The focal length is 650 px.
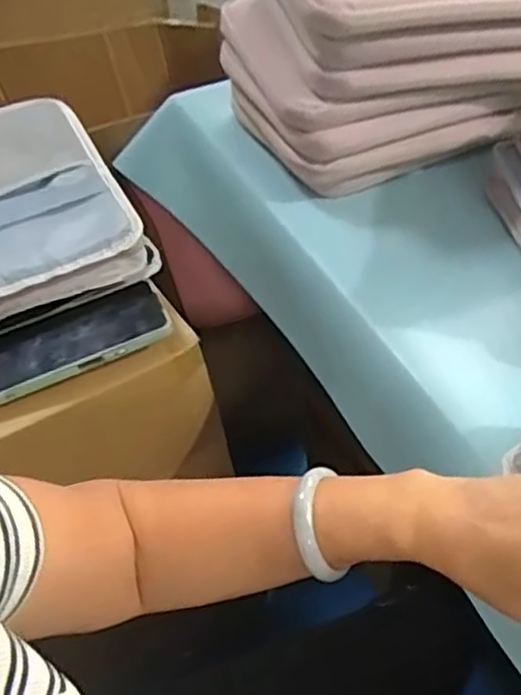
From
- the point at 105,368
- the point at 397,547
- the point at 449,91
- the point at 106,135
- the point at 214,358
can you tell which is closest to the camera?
the point at 397,547

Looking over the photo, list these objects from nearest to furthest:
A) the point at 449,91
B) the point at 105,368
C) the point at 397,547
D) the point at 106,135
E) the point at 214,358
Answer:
the point at 397,547, the point at 105,368, the point at 449,91, the point at 106,135, the point at 214,358

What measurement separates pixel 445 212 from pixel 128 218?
0.960 feet

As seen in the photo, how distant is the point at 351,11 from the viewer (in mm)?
550

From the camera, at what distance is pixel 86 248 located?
602 millimetres

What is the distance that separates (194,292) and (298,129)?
367 mm

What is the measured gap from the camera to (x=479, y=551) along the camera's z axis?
0.309 m

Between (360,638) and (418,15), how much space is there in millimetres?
553

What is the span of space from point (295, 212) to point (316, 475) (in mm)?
336

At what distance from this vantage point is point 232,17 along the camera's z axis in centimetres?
69.9

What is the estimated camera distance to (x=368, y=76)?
1.956 feet

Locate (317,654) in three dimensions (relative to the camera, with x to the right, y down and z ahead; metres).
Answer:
(0.055, 0.291, 0.583)

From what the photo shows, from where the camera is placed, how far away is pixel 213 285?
0.937 m

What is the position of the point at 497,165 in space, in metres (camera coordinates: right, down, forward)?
(0.238, -0.176, 0.649)

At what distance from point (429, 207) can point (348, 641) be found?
1.399 feet

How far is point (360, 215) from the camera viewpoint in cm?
63.7

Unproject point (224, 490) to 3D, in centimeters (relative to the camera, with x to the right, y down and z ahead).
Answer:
(-1.9, 8.8, 39.3)

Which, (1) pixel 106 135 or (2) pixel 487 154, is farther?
(1) pixel 106 135

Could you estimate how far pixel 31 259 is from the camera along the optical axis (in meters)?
0.601

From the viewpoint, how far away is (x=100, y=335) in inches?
22.15

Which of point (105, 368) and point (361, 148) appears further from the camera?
point (361, 148)

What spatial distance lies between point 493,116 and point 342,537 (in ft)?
1.625
